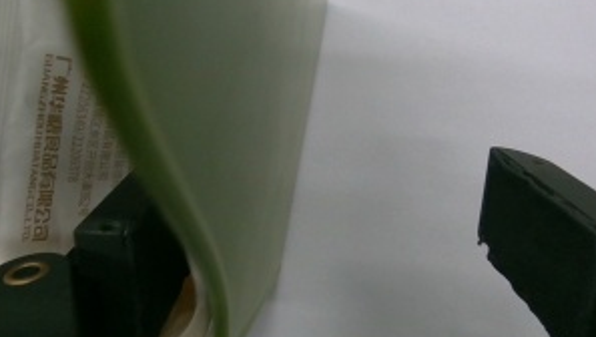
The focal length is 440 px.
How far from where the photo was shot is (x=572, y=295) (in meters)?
0.070

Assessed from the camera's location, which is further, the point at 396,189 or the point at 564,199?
the point at 396,189

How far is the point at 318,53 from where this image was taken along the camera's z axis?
0.169 metres

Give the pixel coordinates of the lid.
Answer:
(211,61)

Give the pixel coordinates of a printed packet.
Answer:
(1,141)

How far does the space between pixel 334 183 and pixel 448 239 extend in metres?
0.042

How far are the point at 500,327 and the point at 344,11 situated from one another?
136 mm

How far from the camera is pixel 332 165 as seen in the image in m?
0.155

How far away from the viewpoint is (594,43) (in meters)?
0.176

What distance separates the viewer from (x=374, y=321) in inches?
5.18

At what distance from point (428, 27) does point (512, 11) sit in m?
0.039

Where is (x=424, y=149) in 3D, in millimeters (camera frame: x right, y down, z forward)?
(46, -7, 156)

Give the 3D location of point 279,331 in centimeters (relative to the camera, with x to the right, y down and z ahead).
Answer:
(-0.5, 4.8, 13.1)

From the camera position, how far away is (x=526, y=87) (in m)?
0.167

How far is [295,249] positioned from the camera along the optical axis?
142 mm

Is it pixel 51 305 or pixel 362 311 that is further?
pixel 362 311

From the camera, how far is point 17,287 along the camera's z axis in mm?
62

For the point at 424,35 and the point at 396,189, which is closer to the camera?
the point at 396,189

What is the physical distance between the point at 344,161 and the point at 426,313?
0.185 feet
